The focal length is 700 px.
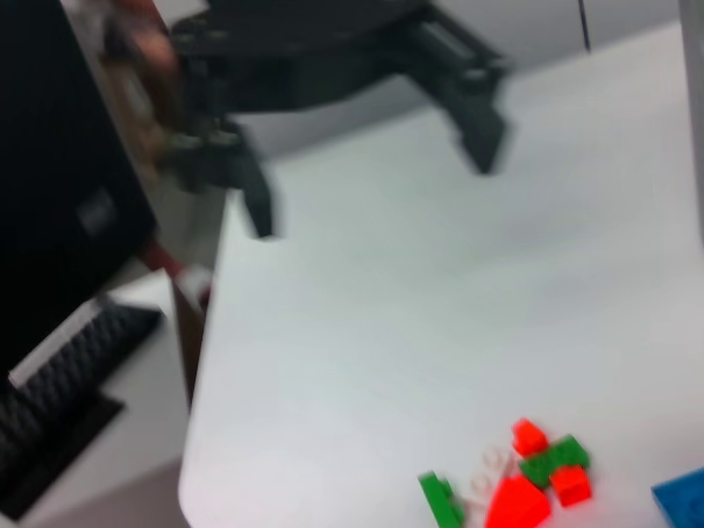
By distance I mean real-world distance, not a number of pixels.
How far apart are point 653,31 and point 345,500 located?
1.692 feet

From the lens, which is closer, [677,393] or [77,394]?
[677,393]

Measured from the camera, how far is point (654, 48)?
62.6 centimetres

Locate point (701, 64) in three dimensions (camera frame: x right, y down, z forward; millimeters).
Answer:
(158, -91, 322)

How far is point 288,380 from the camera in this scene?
1.524ft

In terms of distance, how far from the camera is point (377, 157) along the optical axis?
65.1 centimetres

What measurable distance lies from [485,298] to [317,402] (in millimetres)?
128

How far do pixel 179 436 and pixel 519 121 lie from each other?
1.533ft

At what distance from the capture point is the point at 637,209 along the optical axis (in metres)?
0.474

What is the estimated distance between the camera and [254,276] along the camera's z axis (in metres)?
0.573

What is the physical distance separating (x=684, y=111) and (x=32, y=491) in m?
0.718

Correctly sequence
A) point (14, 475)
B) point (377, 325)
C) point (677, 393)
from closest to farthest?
1. point (677, 393)
2. point (377, 325)
3. point (14, 475)

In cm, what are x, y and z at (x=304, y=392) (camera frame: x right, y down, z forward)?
(-3.1, 8.3, 45.2)

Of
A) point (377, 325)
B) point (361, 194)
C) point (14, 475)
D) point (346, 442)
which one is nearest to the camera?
point (346, 442)

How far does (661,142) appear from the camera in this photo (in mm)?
519

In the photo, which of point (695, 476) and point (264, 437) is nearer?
point (695, 476)

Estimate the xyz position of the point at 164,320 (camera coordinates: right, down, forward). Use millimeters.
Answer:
(-244, 74, 923)

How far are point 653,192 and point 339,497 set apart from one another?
291 millimetres

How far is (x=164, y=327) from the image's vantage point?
91.1 cm

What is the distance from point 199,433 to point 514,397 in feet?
0.664

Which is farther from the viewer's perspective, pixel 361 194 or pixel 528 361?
pixel 361 194

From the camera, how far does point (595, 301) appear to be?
16.71 inches

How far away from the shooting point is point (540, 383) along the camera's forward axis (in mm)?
393
